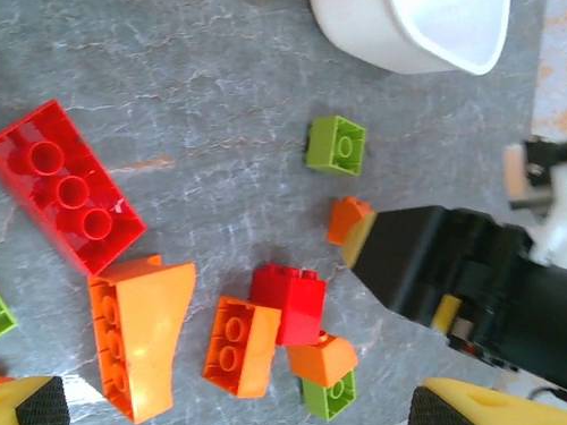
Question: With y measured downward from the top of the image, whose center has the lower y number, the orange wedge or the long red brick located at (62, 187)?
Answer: The long red brick

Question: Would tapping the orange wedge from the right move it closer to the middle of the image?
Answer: No

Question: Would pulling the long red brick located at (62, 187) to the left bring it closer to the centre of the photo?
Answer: No

